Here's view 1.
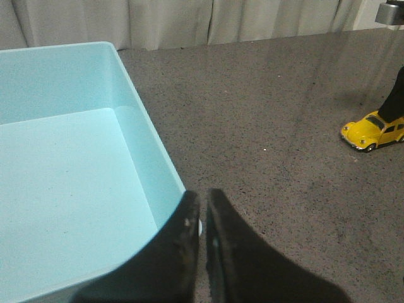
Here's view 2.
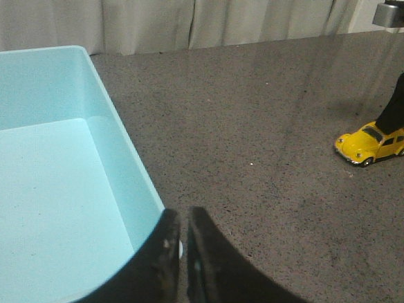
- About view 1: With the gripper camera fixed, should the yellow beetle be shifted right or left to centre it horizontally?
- Left.
